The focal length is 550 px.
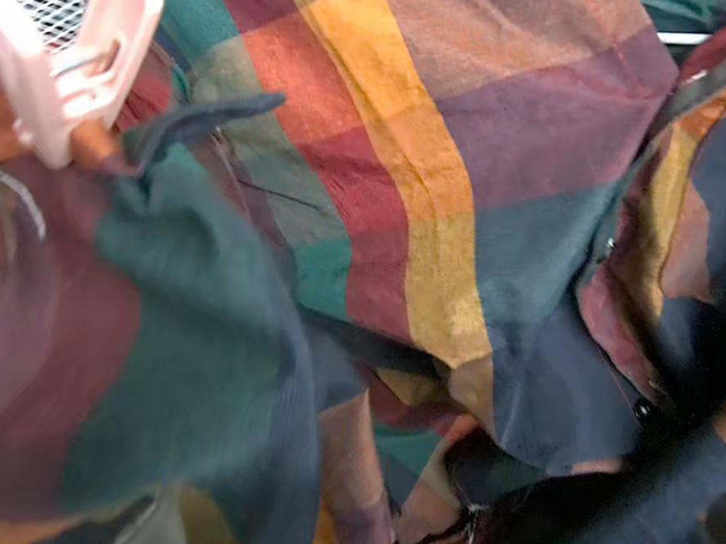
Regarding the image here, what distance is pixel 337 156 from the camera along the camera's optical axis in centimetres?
24.6

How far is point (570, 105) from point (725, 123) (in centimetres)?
7.3

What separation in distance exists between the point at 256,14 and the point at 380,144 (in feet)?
0.231

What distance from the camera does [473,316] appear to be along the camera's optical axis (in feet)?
0.817

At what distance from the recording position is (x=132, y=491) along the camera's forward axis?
0.520ft

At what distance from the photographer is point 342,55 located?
230 mm

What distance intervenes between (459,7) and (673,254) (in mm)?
142

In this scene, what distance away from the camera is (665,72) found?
213 millimetres

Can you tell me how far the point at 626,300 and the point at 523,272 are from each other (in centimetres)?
5.6

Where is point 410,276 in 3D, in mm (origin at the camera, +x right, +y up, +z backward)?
(23, -1, -252)

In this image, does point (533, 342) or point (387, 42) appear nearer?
point (387, 42)

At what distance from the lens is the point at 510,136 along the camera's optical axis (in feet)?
0.755

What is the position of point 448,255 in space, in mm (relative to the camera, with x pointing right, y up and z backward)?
(40, 8, -248)

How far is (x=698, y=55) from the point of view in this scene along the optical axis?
20.7 centimetres

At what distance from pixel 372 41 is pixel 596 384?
0.177m

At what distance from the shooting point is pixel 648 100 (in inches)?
8.45

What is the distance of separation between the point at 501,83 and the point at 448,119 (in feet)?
0.088

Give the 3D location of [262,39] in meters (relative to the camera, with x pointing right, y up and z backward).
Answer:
(-0.040, 0.092, -0.232)

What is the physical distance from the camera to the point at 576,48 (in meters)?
0.218
